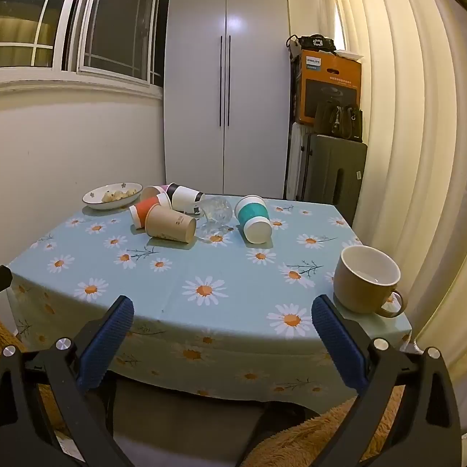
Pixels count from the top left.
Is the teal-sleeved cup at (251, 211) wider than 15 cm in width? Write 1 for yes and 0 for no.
0

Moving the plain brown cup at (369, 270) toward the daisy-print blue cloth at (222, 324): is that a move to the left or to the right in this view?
left

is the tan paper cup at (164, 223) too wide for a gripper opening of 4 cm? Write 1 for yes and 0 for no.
1

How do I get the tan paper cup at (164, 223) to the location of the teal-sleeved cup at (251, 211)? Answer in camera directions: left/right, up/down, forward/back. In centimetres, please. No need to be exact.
17 cm to the right; 2 cm up; 2 cm forward

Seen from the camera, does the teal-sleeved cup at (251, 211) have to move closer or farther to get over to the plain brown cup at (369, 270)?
closer

